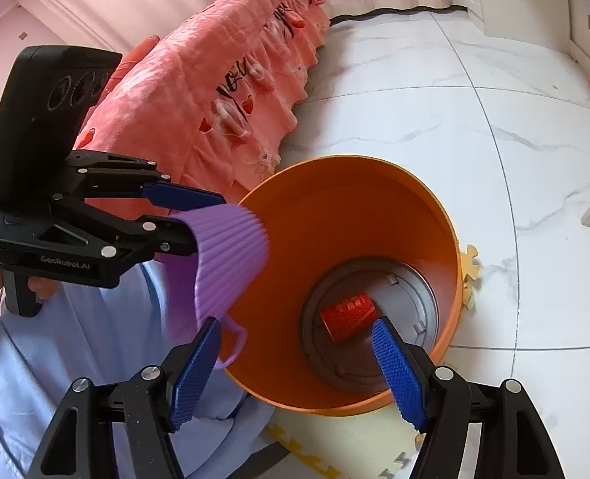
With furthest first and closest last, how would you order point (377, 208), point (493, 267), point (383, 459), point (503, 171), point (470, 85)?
point (470, 85) → point (503, 171) → point (493, 267) → point (383, 459) → point (377, 208)

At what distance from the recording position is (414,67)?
76.4 centimetres

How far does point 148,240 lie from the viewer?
0.109 m

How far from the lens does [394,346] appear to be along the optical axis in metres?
0.089

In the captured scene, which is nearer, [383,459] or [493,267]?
[383,459]

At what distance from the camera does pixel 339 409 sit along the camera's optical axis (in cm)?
14.0

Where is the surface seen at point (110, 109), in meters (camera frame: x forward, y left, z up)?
(0.326, 0.317, 0.233)

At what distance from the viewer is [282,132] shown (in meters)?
0.740

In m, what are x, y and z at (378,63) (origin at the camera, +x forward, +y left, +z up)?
(0.855, -0.339, 0.729)

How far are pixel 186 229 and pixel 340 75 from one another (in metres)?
1.062

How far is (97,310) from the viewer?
0.197m

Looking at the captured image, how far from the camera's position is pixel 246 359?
0.752 ft

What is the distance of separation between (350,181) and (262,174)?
450 mm

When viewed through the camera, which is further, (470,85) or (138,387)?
(470,85)

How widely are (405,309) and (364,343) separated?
0.288 feet

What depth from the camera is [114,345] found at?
0.645ft

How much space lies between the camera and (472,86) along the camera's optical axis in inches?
24.17

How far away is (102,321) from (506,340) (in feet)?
2.058

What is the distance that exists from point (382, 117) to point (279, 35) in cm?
43.5

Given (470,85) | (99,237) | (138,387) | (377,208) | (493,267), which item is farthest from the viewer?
(470,85)

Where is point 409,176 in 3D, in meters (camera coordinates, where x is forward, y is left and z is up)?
(0.193, -0.092, 0.052)

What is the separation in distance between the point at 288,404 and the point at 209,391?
0.568 ft

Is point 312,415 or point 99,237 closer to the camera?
point 99,237
